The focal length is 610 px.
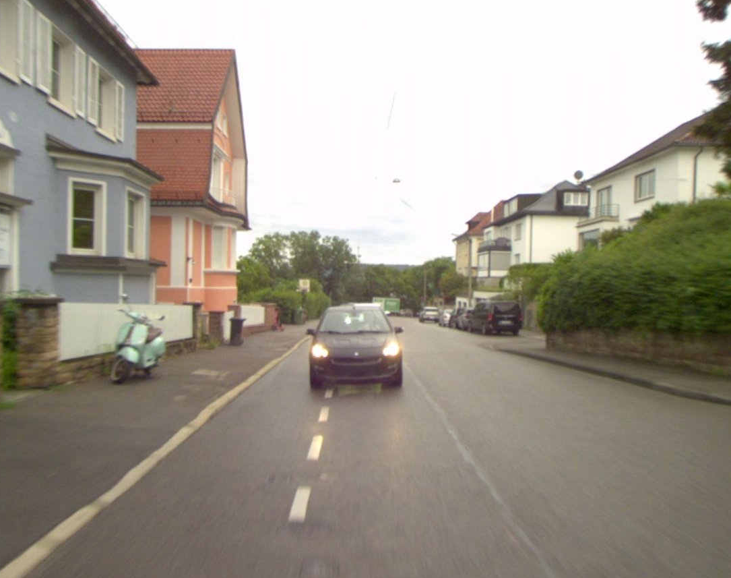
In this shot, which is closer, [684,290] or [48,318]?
[48,318]

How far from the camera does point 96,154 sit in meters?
14.7

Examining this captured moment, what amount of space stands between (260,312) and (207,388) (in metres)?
18.0

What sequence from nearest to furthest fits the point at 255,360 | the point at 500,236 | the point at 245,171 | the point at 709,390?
1. the point at 709,390
2. the point at 255,360
3. the point at 245,171
4. the point at 500,236

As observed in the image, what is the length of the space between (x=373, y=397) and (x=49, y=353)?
17.1 feet

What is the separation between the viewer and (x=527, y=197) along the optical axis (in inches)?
2665

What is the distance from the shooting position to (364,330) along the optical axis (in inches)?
518

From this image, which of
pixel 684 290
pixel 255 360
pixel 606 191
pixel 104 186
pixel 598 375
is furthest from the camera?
pixel 606 191

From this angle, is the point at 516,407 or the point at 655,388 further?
the point at 655,388

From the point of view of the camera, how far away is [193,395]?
10143 millimetres

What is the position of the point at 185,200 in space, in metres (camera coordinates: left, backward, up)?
(6.78, -22.76, 3.28)

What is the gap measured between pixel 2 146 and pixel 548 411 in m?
10.2

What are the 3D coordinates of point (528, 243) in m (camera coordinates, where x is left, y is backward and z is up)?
(-16.35, -62.83, 4.62)

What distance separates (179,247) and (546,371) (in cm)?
1486

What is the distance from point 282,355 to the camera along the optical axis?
18.3 m

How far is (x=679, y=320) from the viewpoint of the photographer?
37.2 feet

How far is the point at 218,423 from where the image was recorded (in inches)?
331

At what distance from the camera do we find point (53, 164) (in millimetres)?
12517

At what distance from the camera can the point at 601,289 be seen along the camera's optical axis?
1465cm

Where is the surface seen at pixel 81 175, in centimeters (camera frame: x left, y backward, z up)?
(615, -1300, 244)

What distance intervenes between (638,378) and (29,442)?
10013mm

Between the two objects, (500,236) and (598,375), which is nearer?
(598,375)

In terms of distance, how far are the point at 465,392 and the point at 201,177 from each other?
16.0 meters
